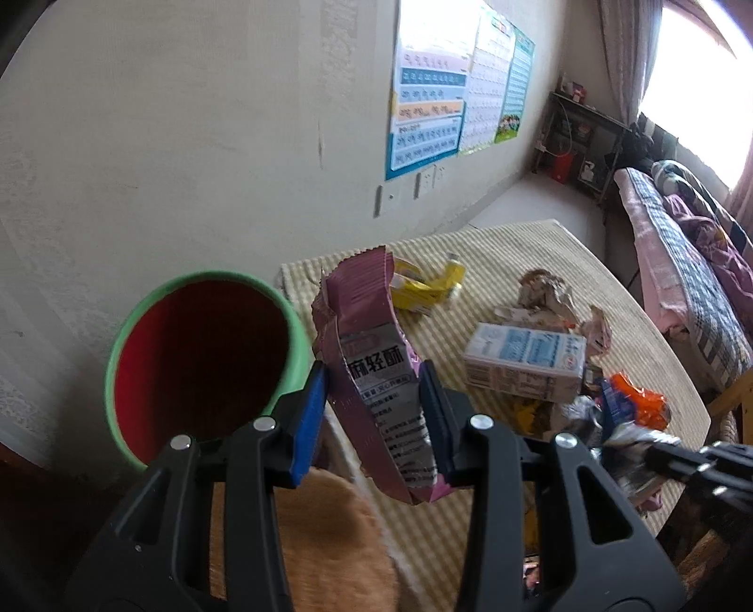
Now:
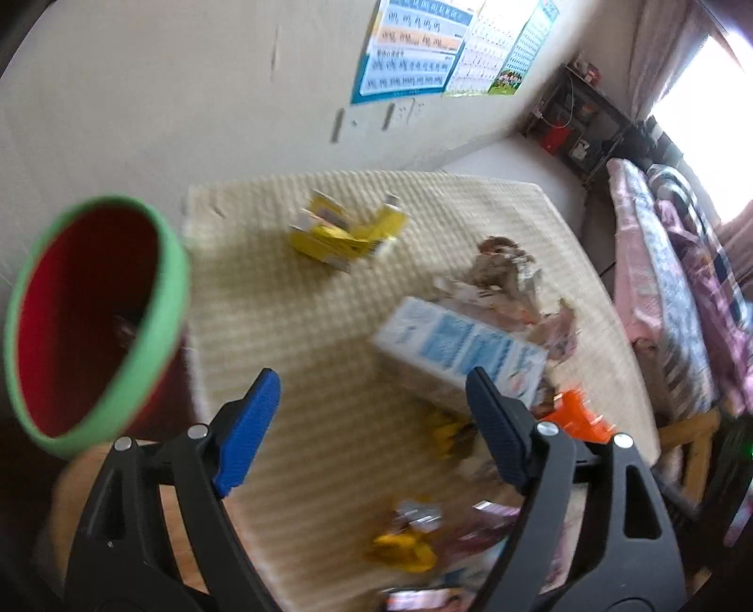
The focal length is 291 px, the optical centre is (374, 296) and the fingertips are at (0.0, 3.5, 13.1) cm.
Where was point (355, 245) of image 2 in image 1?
[434, 293]
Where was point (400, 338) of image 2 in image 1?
[482, 350]
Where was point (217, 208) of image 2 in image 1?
[311, 279]
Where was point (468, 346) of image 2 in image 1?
[531, 345]
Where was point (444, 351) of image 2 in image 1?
[516, 352]
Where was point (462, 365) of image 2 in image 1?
[530, 357]
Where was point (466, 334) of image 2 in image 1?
[527, 338]
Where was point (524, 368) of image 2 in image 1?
[572, 350]
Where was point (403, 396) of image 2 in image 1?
[489, 398]
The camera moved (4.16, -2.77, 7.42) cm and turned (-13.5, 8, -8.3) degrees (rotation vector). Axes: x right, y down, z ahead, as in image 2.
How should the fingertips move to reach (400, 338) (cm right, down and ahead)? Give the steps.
In image 1: (482, 350)
Lens distortion: too large to triangulate
Depth ~ 18.8 cm
Right of the camera = (x - centre x) * depth / focal length = (400 - 374) * 18.8 / 291 = 1.7 cm
Down from the camera = (y - centre y) * depth / focal length = (338 - 296) * 18.8 / 291 = 2.7 cm
From the fingertips = (right, down, depth) - fingertips = (1.7, 2.7, 18.8) - (0.0, 3.5, 13.1) = (1.7, -0.8, 5.7) cm
Would the fingertips close on that exact spot? no
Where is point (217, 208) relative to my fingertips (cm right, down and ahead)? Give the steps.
In image 1: (311, 279)
Lens distortion: too large to triangulate
Depth ~ 24.6 cm
Right of the camera ~ -15.5 cm
Down from the camera ~ -8.7 cm
From the fingertips = (right, down, depth) - fingertips = (-15.5, -8.7, 24.6) - (0.0, 3.5, 13.1) = (-15.5, -12.2, 11.5) cm
Would the fingertips close on that exact spot? no
